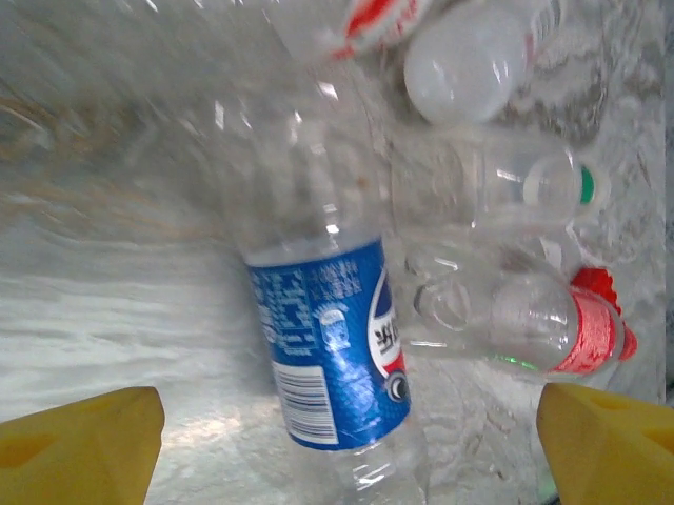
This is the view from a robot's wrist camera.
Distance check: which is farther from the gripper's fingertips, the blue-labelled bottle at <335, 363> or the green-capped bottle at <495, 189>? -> green-capped bottle
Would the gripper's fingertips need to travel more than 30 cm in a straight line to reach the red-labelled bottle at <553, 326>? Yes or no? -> no
